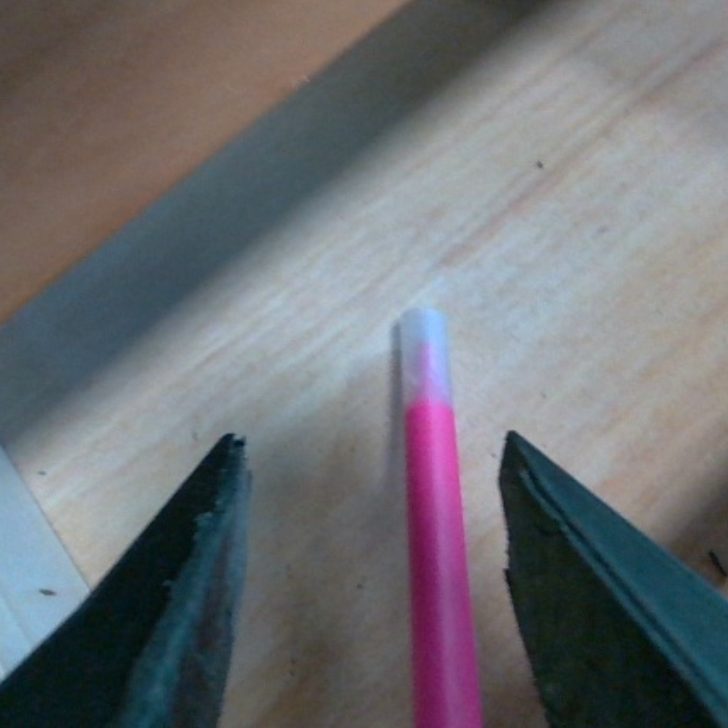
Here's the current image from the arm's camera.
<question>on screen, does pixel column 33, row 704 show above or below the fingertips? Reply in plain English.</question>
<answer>Pixel column 33, row 704 appears below the fingertips in the image.</answer>
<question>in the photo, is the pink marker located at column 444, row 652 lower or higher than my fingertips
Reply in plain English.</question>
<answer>The pink marker located at column 444, row 652 is lower in the photo.</answer>
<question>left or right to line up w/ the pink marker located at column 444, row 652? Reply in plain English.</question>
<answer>Confirmed: right.</answer>
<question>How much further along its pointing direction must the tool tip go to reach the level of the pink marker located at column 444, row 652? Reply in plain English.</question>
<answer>1.1cm from the fingertips.</answer>
